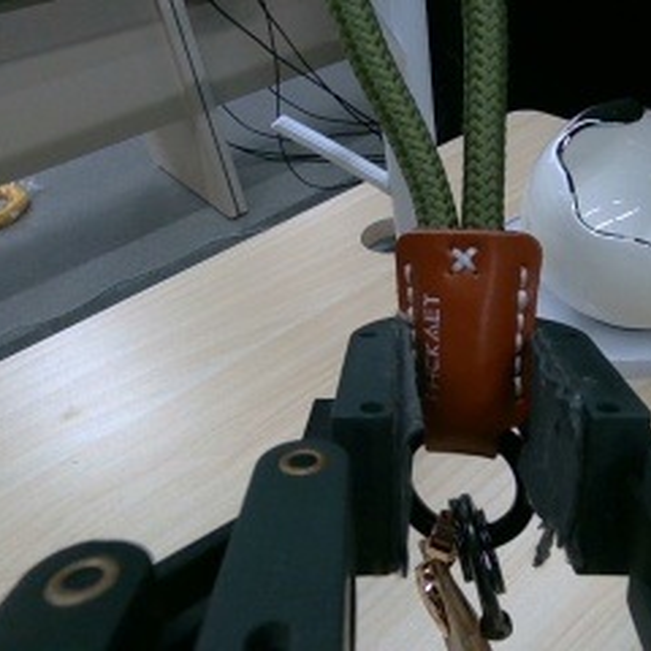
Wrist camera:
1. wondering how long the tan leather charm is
3.5 centimetres
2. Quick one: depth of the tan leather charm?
8.8 centimetres
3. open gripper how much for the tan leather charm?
1.8 centimetres
